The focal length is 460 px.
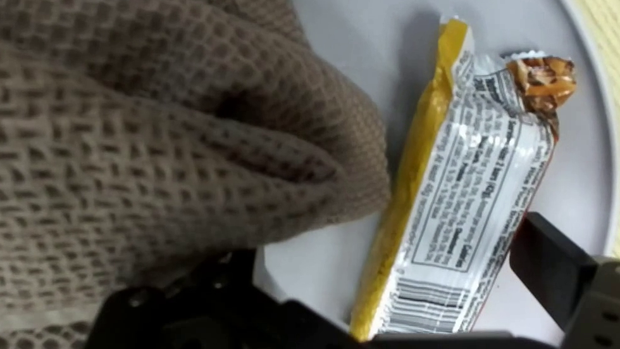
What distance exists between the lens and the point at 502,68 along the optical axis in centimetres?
14.5

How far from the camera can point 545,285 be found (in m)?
0.138

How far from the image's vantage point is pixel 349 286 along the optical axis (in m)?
0.183

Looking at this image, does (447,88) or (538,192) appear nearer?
(447,88)

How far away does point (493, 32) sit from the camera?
0.147m

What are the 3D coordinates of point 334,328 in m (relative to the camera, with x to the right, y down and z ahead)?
(0.005, 0.030, 0.088)

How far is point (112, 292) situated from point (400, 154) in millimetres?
102

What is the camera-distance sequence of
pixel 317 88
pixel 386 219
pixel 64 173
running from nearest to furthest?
pixel 64 173 < pixel 317 88 < pixel 386 219

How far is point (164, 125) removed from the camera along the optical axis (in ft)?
0.354

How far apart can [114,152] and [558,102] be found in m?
0.130

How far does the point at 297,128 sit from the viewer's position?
13.1 cm

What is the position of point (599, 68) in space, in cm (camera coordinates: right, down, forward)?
(9.4, -3.4, 15.2)

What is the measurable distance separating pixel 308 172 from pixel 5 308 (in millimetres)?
83

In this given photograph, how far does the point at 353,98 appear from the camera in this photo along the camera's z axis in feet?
0.444

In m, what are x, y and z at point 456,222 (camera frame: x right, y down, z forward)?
(0.045, 0.015, 0.144)

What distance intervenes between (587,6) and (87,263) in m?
0.170

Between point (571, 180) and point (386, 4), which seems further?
point (571, 180)

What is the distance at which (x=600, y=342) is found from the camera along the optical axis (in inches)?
3.35

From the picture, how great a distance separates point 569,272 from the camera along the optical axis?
4.93 inches

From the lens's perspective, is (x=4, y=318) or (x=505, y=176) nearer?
(x=4, y=318)

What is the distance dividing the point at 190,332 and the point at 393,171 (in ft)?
0.302

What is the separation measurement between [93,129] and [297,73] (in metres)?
0.053

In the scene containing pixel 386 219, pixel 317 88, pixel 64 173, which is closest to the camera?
pixel 64 173
